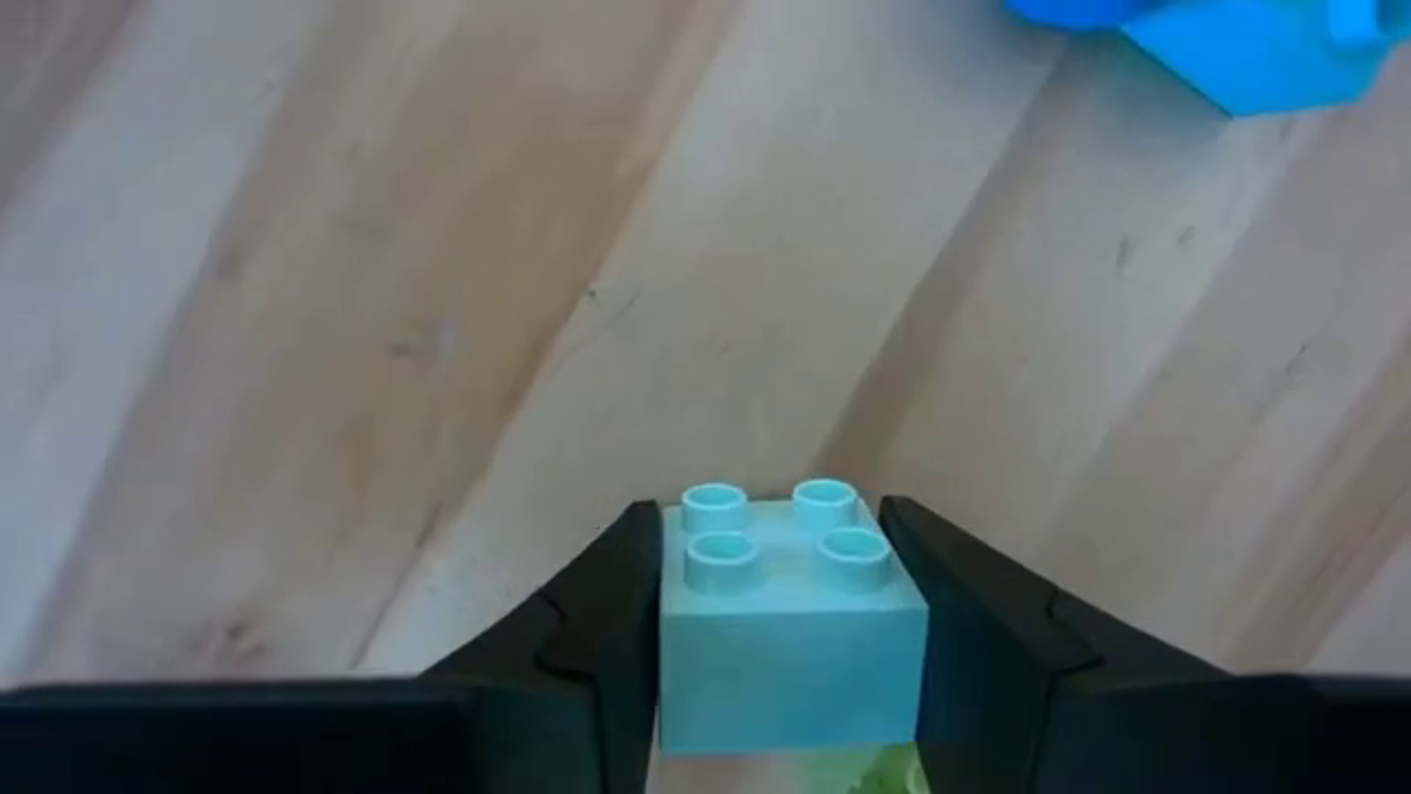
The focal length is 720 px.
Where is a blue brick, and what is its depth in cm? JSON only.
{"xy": [790, 596], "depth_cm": 8.3}
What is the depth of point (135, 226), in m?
0.09
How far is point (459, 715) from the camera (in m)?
0.04
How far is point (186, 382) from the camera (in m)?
0.09
